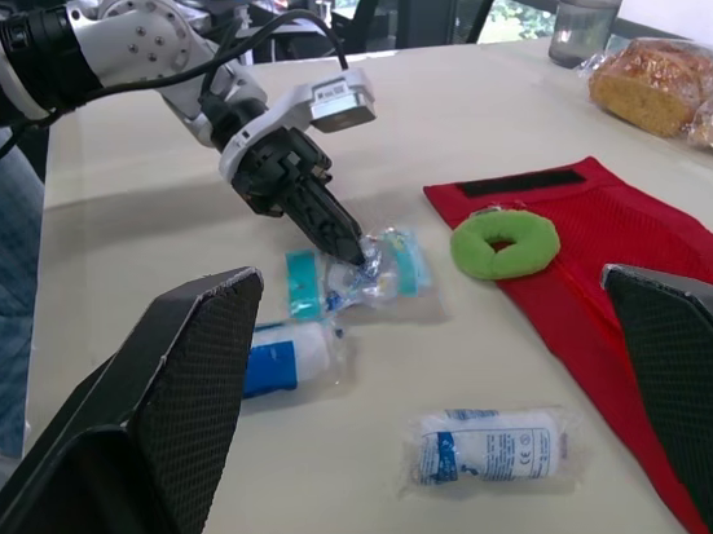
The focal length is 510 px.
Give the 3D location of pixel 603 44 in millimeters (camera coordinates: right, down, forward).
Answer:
(343, -309, 670)

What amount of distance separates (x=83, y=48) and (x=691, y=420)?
0.368 m

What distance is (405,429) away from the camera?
0.855 ft

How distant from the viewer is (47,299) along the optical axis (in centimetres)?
34.0

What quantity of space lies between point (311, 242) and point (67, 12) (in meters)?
0.214

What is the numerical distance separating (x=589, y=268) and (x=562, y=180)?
0.128 metres

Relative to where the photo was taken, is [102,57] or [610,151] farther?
[610,151]

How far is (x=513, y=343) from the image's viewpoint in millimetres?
306

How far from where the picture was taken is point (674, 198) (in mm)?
433

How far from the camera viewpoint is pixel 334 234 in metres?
0.337

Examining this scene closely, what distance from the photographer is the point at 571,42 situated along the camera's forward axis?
680mm

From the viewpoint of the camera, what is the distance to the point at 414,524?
0.225m

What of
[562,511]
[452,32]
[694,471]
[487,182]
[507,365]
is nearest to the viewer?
[694,471]

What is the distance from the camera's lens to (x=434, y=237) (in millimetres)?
386

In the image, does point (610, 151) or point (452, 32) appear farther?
point (452, 32)

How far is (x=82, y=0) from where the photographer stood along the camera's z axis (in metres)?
0.325

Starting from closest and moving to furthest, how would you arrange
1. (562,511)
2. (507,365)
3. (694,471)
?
(694,471), (562,511), (507,365)

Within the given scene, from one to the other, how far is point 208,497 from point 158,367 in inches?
0.94

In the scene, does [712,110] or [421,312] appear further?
[712,110]

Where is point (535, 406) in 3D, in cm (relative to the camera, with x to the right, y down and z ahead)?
(9.7, 7.6, 27.1)

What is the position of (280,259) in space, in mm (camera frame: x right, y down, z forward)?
(-55, -6, 366)

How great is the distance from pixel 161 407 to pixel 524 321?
288 mm

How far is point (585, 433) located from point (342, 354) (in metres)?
0.138
